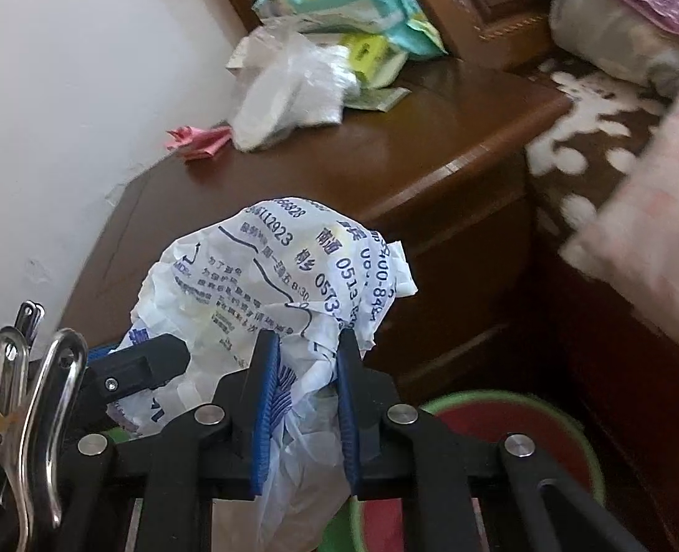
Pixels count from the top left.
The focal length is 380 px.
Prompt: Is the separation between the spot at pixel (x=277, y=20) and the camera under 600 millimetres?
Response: yes

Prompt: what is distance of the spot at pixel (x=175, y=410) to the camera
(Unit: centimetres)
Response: Its depth is about 13.6 centimetres.

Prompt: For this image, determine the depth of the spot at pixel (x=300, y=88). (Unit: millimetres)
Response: Approximately 287 millimetres.

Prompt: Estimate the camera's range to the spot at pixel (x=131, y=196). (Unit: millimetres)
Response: It's about 453 millimetres away.

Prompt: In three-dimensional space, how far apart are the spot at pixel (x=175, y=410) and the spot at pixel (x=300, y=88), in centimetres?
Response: ~25.9 centimetres

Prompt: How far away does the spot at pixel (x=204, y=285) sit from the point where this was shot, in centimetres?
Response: Its depth is about 14.5 centimetres.

